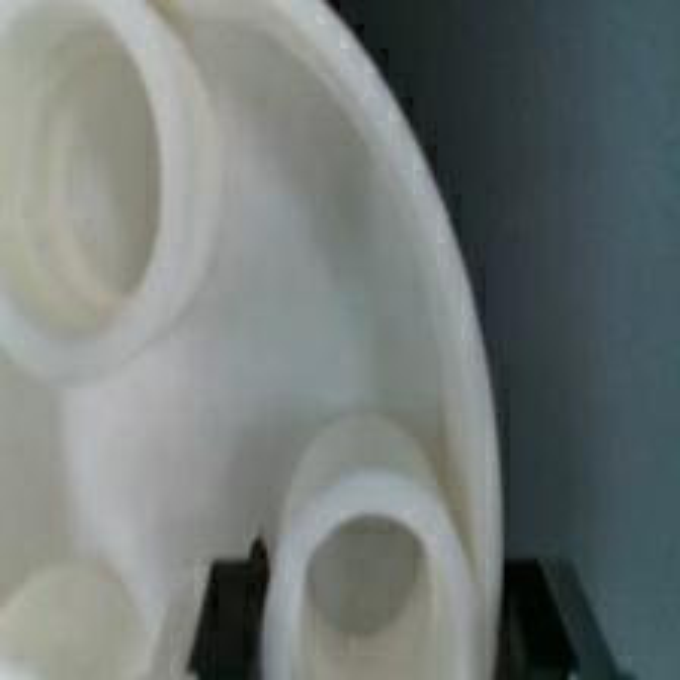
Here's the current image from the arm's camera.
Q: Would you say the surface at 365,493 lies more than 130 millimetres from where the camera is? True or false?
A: False.
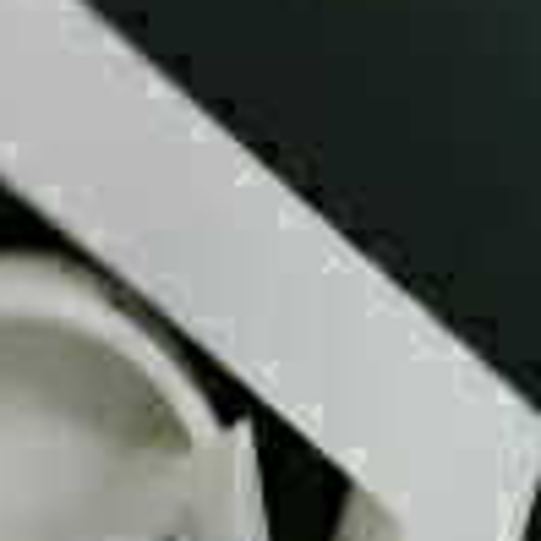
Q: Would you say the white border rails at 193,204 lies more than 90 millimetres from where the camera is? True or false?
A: True.
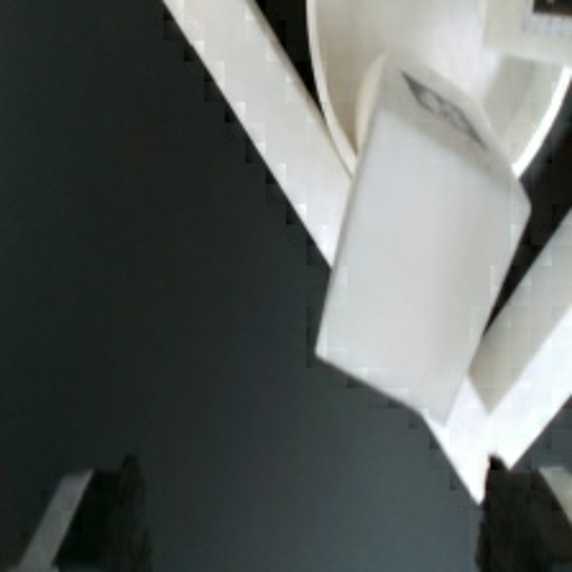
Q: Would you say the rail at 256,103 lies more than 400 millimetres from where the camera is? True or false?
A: False.
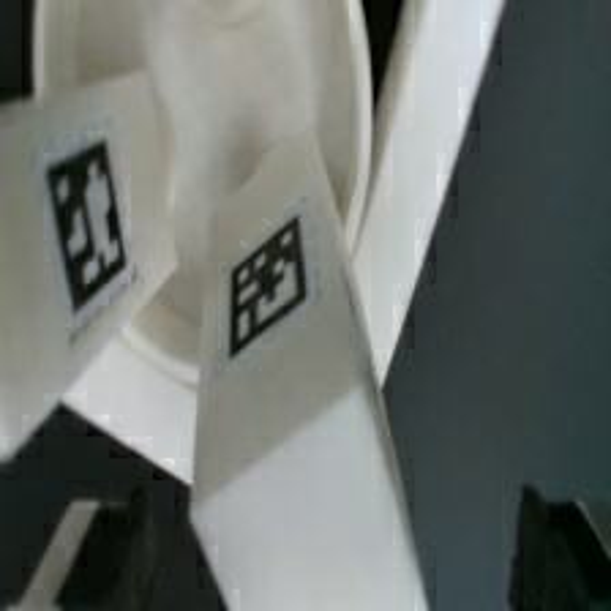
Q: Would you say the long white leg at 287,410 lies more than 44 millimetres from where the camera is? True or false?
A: True.
